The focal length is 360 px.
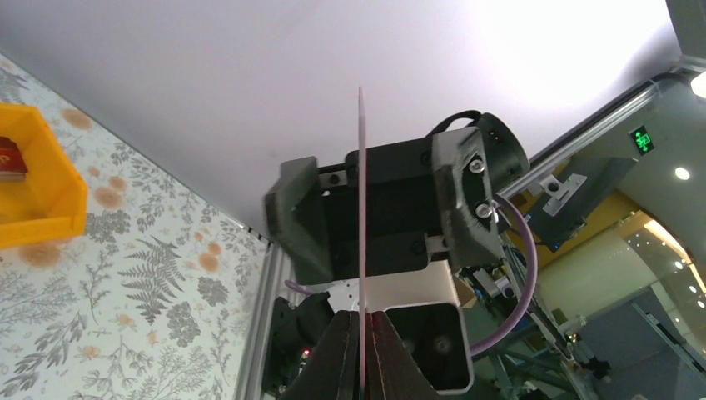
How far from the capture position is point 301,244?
5.52 inches

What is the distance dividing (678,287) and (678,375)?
70.3 centimetres

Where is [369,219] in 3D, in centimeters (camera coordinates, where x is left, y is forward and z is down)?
(-0.8, 19.8, 1.1)

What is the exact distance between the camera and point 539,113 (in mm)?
786

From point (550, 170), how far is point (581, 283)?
3153 mm

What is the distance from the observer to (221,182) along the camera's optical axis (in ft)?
2.725

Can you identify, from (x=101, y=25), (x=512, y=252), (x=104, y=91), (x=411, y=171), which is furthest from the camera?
(x=512, y=252)

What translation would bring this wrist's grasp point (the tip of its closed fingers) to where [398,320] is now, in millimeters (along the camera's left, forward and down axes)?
(-22, 97, 30)

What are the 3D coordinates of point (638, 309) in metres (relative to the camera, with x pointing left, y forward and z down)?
(-2.413, 3.022, 0.937)

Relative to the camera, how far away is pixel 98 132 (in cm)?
64.9

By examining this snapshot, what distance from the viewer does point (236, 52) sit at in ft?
2.247

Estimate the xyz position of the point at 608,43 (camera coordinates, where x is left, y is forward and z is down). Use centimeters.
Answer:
(-50.8, 71.3, -31.0)

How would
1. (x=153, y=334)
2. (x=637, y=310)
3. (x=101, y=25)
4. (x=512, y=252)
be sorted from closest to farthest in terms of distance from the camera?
(x=153, y=334) < (x=101, y=25) < (x=512, y=252) < (x=637, y=310)

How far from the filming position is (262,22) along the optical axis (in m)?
0.661

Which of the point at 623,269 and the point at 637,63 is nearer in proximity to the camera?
the point at 637,63

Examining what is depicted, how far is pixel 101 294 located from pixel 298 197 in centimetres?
47.4

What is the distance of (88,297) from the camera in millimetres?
464

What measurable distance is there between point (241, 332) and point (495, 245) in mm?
569

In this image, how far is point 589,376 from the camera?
2987 millimetres

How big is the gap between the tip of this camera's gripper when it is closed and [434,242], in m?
0.109

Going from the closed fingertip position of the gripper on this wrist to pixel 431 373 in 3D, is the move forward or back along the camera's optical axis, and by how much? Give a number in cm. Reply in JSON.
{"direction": "forward", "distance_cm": 8.2}

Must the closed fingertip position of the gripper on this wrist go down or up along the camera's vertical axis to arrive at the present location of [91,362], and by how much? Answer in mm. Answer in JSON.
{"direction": "down", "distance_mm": 159}

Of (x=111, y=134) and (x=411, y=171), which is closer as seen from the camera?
(x=411, y=171)

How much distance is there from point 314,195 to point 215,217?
64.2cm

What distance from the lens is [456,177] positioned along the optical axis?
0.115 metres

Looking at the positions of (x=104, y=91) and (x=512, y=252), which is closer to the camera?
(x=104, y=91)

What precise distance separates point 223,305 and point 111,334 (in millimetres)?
190
